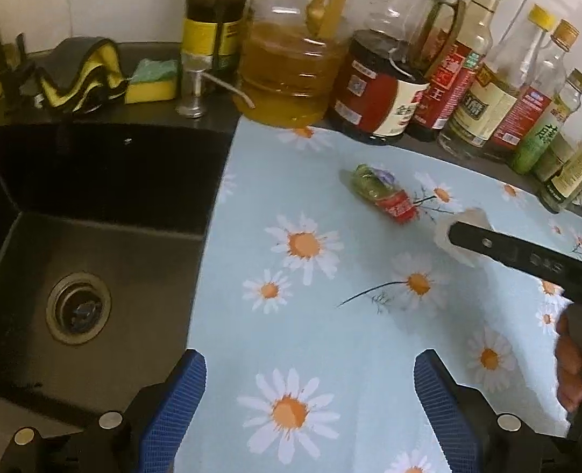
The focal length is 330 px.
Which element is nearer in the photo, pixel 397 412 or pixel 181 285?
pixel 397 412

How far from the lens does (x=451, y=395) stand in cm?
7.8

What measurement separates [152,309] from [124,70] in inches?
12.64

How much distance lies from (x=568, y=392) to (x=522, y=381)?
0.083 m

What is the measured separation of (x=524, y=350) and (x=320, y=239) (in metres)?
0.233

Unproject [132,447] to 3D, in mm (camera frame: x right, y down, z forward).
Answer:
(-39, 49, 62)

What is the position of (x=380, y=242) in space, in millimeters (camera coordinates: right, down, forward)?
(81, 5, 295)

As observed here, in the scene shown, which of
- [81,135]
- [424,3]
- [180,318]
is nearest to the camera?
[424,3]

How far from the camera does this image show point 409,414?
0.208 metres

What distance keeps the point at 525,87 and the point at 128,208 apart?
550 mm

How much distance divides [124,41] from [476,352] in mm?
574

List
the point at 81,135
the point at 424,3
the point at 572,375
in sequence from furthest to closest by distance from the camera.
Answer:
1. the point at 81,135
2. the point at 424,3
3. the point at 572,375

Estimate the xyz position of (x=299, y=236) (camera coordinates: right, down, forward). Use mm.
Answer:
(7, 0, 282)

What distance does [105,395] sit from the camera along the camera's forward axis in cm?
33.6

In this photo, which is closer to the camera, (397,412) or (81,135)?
(397,412)

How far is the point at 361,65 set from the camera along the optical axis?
314 millimetres

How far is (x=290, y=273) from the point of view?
259mm

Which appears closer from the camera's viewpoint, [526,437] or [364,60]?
[526,437]

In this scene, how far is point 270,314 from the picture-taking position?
236 millimetres

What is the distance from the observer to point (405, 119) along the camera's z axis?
357 mm

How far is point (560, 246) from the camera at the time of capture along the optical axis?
1.203 feet

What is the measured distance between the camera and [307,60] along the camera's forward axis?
0.302 meters

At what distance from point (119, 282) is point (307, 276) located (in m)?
0.306
